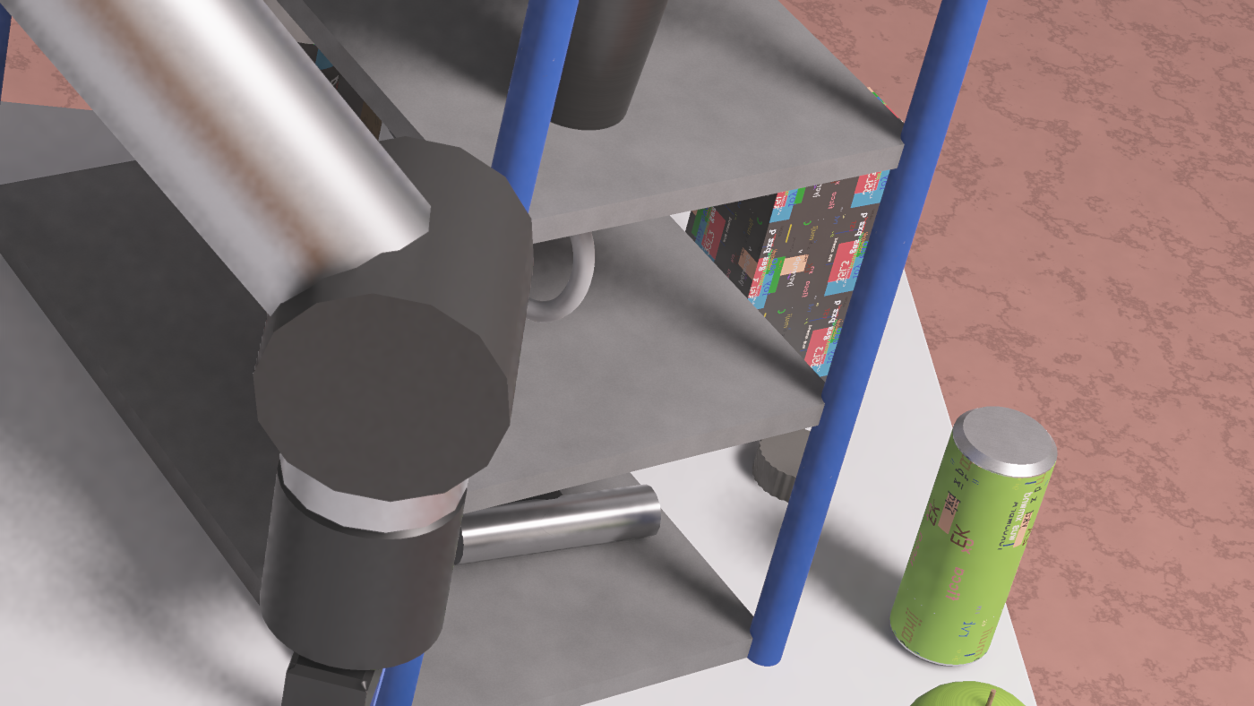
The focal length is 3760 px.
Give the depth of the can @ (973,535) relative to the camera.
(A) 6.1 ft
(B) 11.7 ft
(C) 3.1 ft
(A)
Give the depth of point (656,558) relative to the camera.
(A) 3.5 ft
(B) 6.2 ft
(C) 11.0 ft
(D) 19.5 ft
(B)
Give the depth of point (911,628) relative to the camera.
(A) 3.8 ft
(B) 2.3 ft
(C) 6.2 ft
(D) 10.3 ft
(C)
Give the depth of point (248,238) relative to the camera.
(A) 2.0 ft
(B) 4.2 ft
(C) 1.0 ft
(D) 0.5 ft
(B)
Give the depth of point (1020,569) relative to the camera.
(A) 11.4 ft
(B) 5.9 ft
(A)
